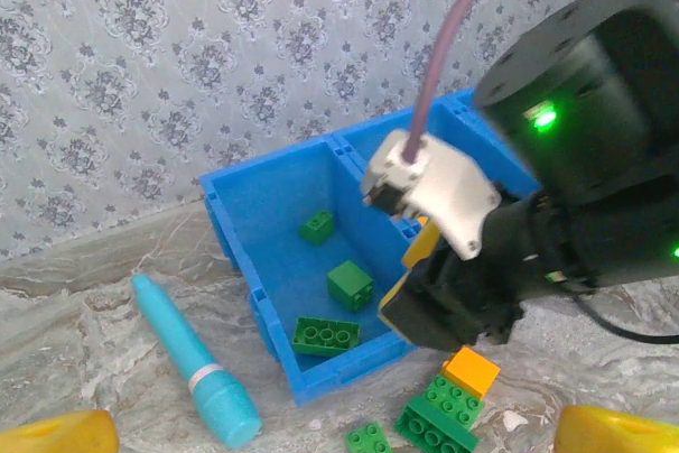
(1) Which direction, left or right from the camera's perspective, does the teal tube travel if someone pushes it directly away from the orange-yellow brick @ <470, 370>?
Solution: Left.
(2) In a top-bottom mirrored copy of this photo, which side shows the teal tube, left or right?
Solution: Left.
